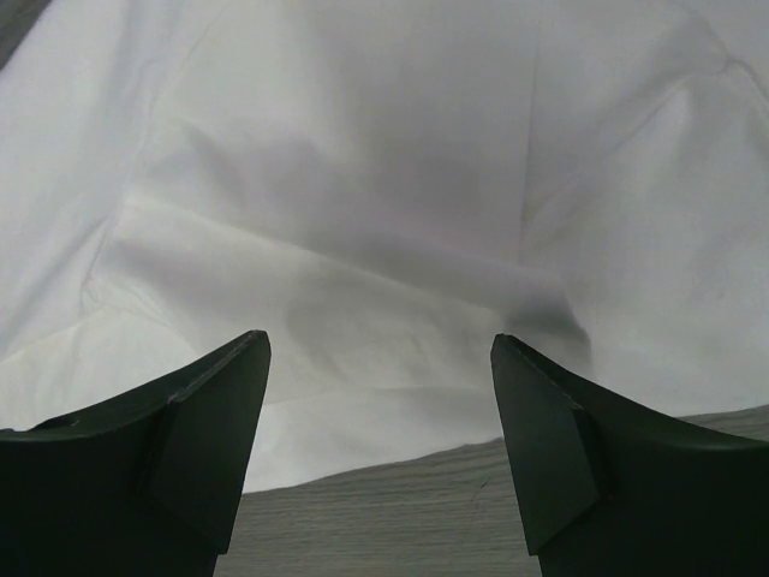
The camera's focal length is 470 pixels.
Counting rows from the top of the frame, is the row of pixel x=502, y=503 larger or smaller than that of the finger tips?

larger

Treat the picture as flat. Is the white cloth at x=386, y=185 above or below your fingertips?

above

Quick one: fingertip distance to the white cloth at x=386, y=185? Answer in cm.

6 centimeters

